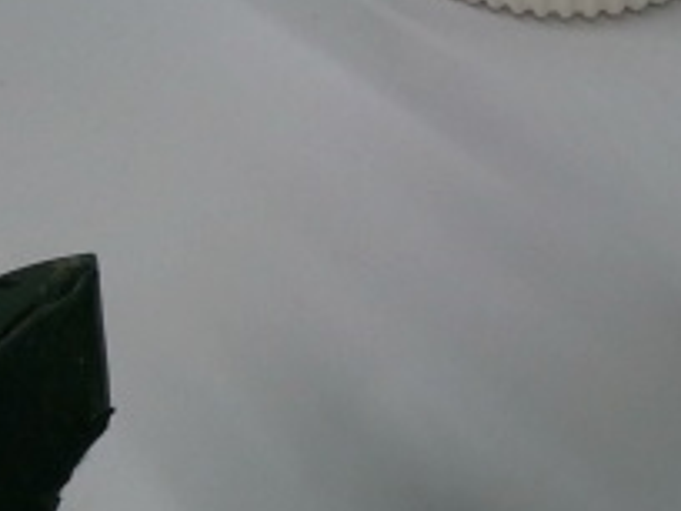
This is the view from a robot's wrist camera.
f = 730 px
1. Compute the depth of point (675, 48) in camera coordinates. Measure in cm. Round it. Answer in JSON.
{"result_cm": 20}
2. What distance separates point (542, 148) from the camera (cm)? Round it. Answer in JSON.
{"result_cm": 19}
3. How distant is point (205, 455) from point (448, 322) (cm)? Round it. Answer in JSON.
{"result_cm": 6}
